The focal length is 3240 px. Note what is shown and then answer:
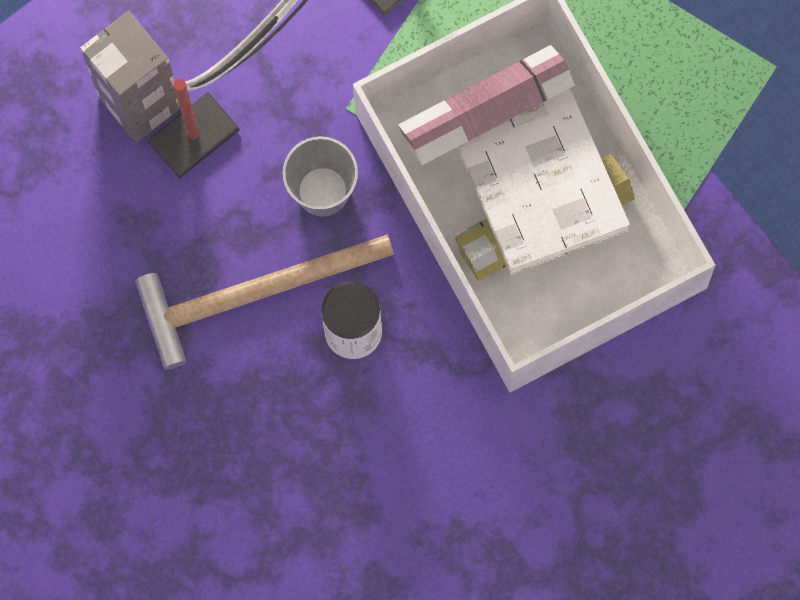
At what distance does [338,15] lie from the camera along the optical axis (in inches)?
151.17

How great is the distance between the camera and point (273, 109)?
12.518 ft

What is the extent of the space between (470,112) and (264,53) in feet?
0.969

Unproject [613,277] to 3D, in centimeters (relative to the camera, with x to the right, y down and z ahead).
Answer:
(24.8, -2.6, 376.2)

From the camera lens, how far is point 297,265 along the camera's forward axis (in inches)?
147.77

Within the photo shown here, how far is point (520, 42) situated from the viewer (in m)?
3.825

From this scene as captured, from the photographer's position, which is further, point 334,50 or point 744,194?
point 744,194

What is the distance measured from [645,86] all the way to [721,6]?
878 millimetres

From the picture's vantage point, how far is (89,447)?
3.731 m

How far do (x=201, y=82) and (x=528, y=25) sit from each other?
16.60 inches

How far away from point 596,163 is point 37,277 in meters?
0.663

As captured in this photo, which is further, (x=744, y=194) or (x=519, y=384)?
(x=744, y=194)

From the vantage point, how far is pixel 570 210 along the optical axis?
3.683 metres

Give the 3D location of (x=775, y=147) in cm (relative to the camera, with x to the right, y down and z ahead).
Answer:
(53.4, -21.7, 461.2)

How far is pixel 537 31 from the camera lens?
382.8cm

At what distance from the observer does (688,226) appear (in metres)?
3.654
